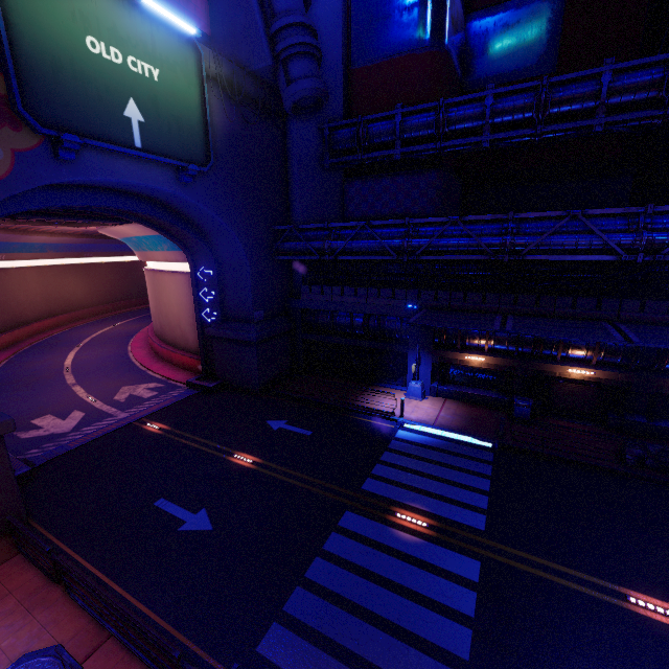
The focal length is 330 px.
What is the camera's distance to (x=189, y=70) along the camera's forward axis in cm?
1524

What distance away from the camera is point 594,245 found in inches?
576

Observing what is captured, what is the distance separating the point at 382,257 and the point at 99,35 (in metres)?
14.7

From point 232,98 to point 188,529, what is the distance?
2024 centimetres

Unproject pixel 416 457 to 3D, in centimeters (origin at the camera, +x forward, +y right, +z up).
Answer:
(1536, 377, -564)

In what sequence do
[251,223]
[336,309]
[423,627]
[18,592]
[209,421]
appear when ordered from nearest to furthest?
[423,627]
[18,592]
[209,421]
[251,223]
[336,309]

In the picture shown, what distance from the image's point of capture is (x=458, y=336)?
64.3 feet

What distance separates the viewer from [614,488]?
13211mm

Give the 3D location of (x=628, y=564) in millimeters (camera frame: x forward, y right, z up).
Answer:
(10062, 8852, -6934)

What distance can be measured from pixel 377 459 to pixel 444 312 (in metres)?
8.57

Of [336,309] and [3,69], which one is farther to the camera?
[336,309]

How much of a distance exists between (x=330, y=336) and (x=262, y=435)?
29.3 feet

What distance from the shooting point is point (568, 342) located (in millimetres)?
17266

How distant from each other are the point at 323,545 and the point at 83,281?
53339mm

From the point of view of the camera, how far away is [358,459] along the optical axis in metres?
15.3

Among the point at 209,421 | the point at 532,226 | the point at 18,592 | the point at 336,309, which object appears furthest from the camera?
the point at 336,309

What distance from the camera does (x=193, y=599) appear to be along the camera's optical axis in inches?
364

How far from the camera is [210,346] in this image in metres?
24.1

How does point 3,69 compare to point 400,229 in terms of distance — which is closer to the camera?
point 3,69

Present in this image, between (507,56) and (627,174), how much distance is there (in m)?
12.3

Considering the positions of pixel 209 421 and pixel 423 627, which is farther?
pixel 209 421

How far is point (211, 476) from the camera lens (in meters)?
14.3

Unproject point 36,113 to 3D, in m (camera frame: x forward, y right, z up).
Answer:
(10.70, -9.54, 7.07)
